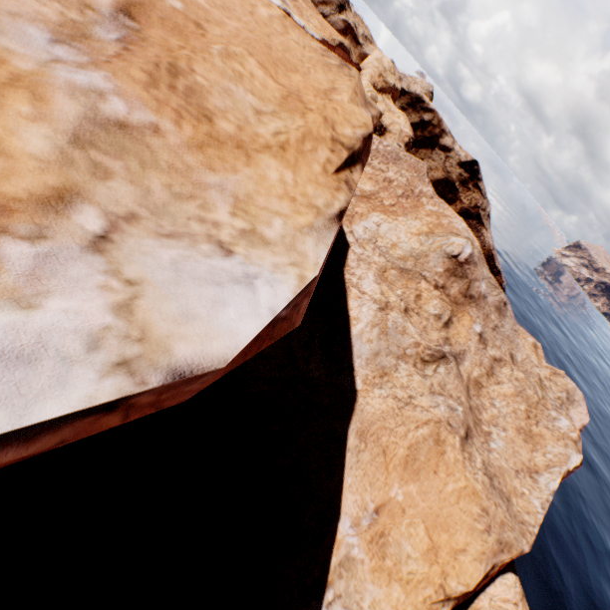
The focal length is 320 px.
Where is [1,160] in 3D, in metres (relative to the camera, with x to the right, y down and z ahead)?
(-2.66, -1.26, 2.82)

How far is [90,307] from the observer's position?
2516mm

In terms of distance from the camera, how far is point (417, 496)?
1227 cm

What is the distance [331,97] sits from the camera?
6568 mm

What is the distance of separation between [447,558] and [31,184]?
15.2 meters

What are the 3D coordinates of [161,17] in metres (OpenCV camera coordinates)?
(-2.13, -4.30, 4.76)

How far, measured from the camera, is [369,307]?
55.7 feet

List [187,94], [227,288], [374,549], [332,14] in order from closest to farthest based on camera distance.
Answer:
[227,288]
[187,94]
[374,549]
[332,14]

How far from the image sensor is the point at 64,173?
3.14 metres

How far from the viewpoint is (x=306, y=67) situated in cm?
681

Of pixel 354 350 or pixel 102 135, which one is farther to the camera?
pixel 354 350

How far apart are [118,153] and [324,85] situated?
4990 mm

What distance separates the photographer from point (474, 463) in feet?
45.0

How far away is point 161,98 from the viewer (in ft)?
13.9

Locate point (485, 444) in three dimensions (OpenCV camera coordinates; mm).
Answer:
(8801, 6743, 15432)

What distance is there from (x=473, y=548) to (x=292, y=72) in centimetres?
1583

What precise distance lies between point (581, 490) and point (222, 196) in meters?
45.6

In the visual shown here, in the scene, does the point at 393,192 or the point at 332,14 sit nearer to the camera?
the point at 393,192

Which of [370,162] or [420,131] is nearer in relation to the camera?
[370,162]

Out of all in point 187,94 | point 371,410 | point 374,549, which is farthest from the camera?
point 371,410

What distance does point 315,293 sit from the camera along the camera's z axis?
16.0 meters

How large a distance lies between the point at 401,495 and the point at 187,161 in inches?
522

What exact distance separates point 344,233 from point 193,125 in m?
16.7
